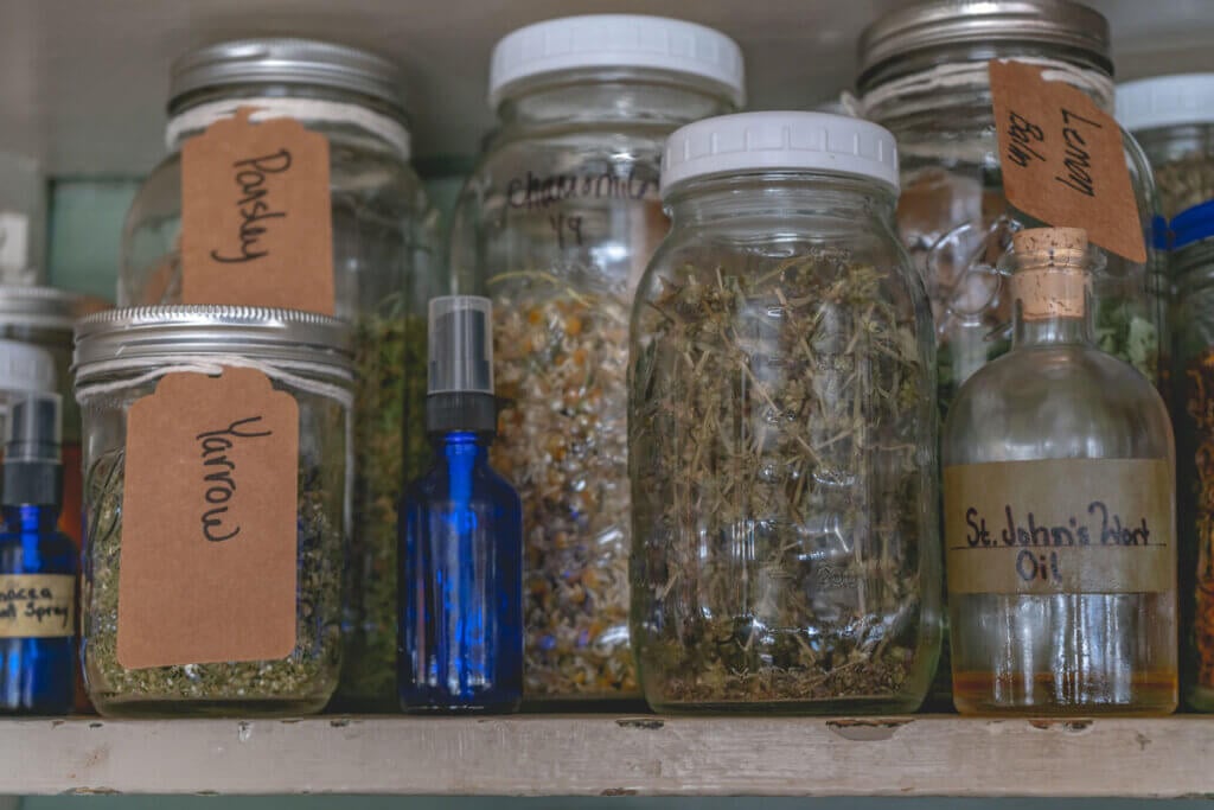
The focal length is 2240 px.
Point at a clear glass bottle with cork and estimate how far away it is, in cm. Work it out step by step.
Pixel: (1059, 509)
Opposite edges: (1048, 229), (1069, 709)
Span in the image = √((1069 - 1048)² + (709 - 229)²) = 480 px
Real span ≈ 14.2 cm
Distance = focal length × real span / span in the image = 2240 × 14.2 / 480 = 66.3 cm
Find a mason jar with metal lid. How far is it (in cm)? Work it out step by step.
Pixel: (360, 276)
Opposite edges: (273, 39), (395, 705)
Span in the image = √((395 - 273)² + (705 - 39)²) = 677 px
Real span ≈ 24.3 cm
Distance = focal length × real span / span in the image = 2240 × 24.3 / 677 = 80.4 cm
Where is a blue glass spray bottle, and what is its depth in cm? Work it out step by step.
Pixel: (459, 536)
Opposite edges: (459, 295), (462, 710)
Span in the image = √((462 - 459)² + (710 - 295)²) = 415 px
Real span ≈ 13.2 cm
Distance = focal length × real span / span in the image = 2240 × 13.2 / 415 = 71.2 cm
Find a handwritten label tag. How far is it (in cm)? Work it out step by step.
Pixel: (210, 523)
Opposite edges: (198, 662), (228, 368)
Span in the image = √((228 - 198)² + (662 - 368)²) = 296 px
Real span ≈ 9.3 cm
Distance = focal length × real span / span in the image = 2240 × 9.3 / 296 = 70.4 cm
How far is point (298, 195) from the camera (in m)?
0.770
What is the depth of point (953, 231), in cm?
73.8
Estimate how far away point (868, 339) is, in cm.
68.0
